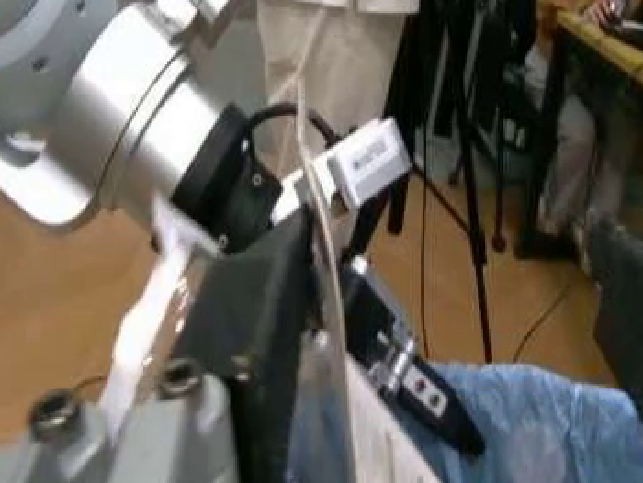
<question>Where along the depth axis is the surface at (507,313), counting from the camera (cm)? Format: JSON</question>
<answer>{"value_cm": 201.1}</answer>
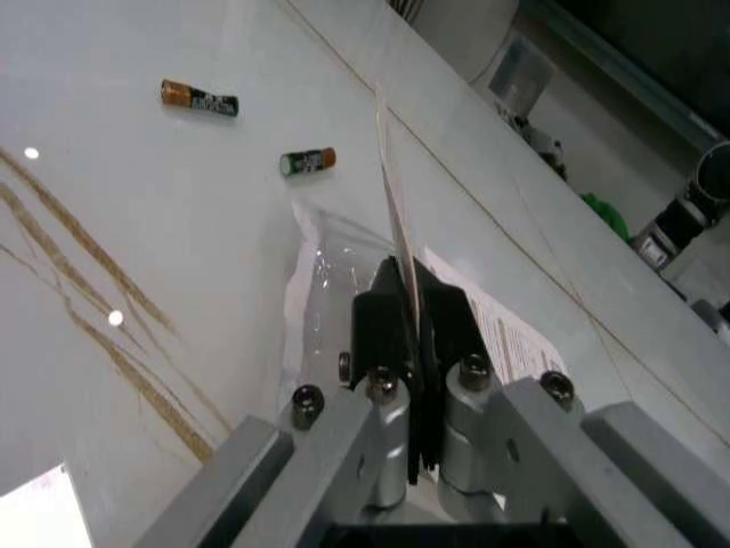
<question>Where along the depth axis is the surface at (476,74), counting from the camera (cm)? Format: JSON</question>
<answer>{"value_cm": 214.8}</answer>
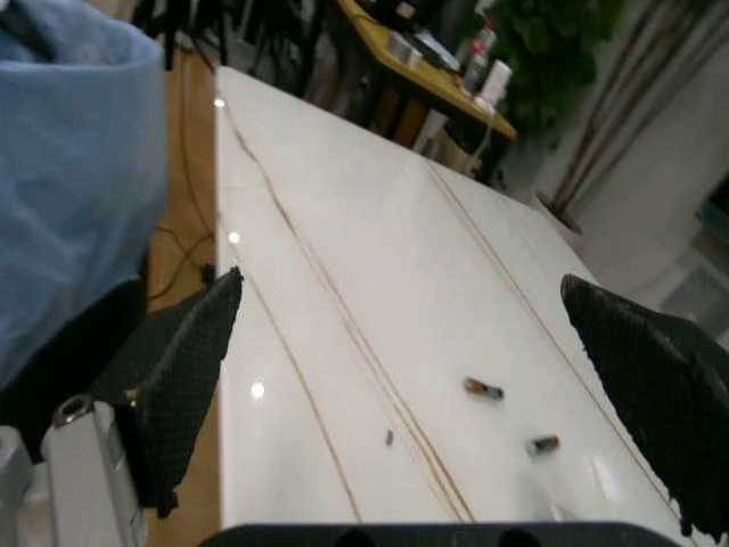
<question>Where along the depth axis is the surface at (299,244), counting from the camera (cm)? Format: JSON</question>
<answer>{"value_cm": 35.5}</answer>
